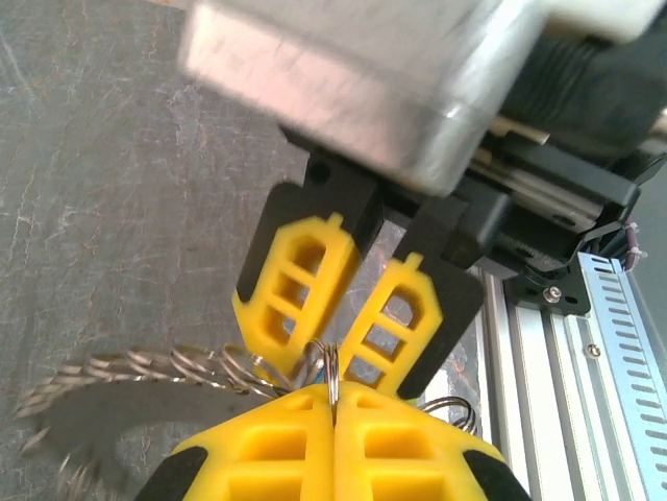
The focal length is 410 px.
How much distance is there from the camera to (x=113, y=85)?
1.374 ft

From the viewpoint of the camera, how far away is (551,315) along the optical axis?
33.3 centimetres

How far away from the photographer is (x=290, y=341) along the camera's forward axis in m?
0.120

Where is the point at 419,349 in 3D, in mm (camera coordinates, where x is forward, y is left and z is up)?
(109, -24, -26)

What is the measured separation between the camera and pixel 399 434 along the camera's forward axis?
0.235 ft

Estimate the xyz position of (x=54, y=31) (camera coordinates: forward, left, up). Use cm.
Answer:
(45.7, 30.8, 24.7)

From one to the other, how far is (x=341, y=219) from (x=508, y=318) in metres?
0.265

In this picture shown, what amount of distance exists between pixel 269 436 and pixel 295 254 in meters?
0.056

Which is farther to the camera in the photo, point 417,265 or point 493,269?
point 493,269

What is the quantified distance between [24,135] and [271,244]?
0.367 meters

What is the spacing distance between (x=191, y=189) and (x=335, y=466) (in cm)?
32.8

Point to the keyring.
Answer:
(331, 367)

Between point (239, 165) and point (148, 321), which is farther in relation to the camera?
point (239, 165)

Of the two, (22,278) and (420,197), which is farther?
(22,278)

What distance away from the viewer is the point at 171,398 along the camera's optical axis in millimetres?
257

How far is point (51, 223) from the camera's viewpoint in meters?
0.313

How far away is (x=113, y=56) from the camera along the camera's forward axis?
446 mm

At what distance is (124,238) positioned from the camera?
1.035ft
